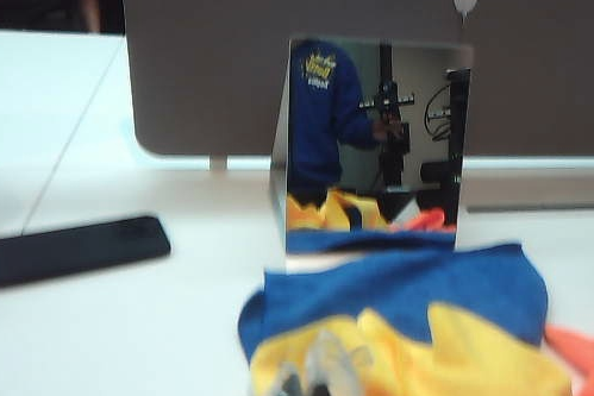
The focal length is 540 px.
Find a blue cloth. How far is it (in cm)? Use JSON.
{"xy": [493, 282], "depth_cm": 55.5}
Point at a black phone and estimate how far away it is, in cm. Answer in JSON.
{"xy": [25, 258], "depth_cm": 50.6}
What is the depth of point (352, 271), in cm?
52.3
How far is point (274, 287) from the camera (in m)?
0.508
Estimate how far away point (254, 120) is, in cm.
70.5
